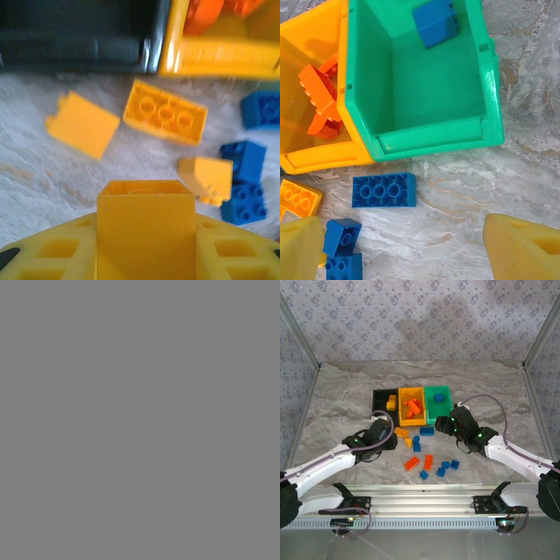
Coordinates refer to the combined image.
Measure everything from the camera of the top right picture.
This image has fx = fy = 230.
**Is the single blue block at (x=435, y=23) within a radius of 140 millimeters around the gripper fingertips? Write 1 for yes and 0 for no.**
0

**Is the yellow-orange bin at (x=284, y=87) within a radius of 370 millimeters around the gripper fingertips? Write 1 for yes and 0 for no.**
1

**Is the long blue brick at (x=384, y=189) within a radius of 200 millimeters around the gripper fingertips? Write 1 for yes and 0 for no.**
1

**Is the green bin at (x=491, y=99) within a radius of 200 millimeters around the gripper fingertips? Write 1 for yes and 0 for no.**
1

